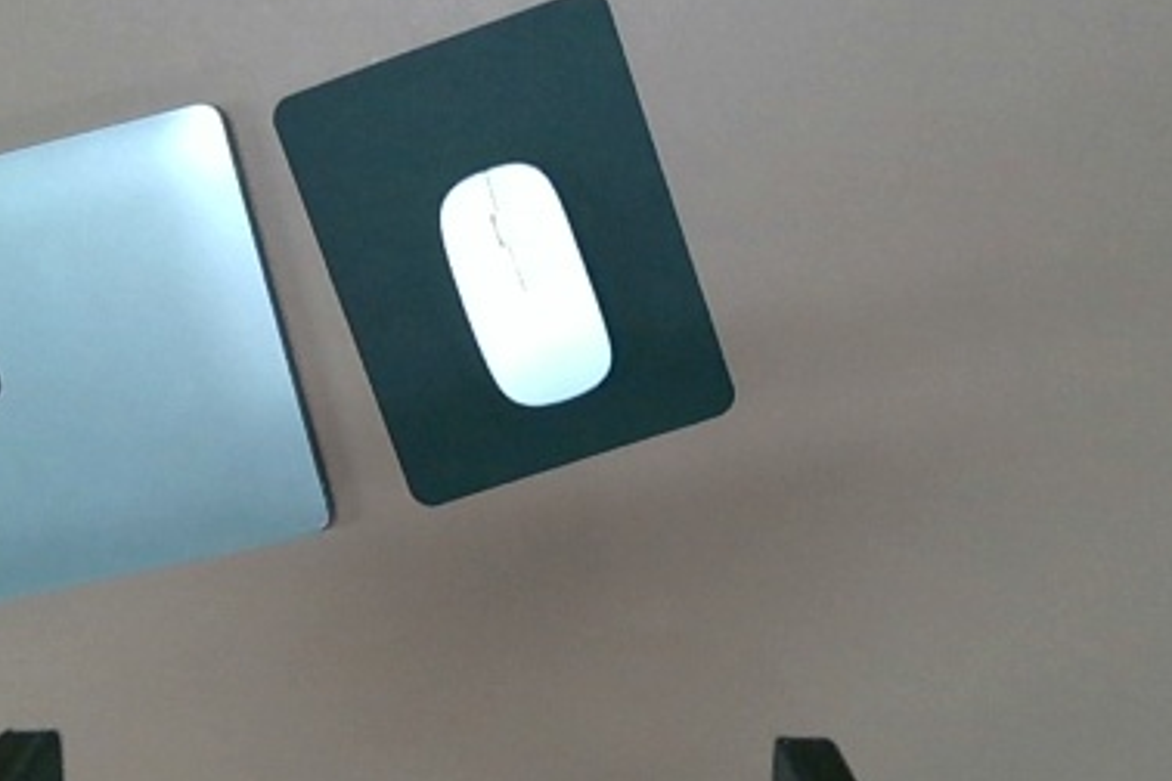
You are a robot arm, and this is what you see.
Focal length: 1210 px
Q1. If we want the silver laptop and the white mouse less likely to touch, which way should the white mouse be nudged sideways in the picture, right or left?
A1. right

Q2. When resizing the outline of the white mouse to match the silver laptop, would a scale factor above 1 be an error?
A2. no

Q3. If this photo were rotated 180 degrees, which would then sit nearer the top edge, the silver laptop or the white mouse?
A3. the silver laptop

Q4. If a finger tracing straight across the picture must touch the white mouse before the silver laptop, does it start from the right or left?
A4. right

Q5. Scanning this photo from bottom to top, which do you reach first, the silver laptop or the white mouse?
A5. the silver laptop

